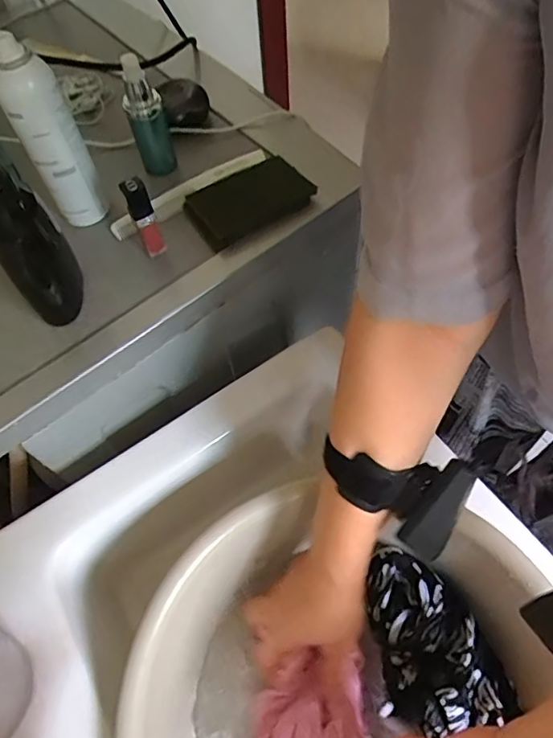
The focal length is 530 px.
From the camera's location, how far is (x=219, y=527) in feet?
1.397

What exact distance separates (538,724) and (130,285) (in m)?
0.428

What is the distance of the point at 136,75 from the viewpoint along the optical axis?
46.9 cm

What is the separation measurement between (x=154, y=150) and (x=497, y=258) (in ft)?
1.260

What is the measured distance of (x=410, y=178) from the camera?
0.248 m

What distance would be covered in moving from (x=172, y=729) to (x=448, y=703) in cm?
21.8

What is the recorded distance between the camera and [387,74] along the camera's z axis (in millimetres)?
253

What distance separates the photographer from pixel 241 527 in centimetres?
43.4

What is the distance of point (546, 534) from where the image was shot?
0.725m

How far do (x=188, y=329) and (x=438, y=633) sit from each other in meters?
0.332

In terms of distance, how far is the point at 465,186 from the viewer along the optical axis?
23.8 centimetres

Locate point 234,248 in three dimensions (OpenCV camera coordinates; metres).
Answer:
(-0.039, -0.112, 0.491)

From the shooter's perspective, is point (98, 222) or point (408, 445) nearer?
point (408, 445)

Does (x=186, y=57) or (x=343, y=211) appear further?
(x=186, y=57)

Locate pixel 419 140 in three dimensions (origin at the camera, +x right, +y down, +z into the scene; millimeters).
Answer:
(64, -103, 238)

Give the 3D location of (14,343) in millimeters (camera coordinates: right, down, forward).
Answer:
(-224, -22, 452)

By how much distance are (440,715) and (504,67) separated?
1.350 feet

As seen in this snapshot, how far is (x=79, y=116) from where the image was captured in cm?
58.6

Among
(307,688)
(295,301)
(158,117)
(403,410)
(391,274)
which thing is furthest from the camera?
(295,301)

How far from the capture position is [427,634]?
424mm

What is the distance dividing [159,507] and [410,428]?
0.869ft

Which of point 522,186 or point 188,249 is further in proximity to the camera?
point 188,249

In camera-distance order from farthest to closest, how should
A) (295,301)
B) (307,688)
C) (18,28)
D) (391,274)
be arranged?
(18,28) → (295,301) → (307,688) → (391,274)
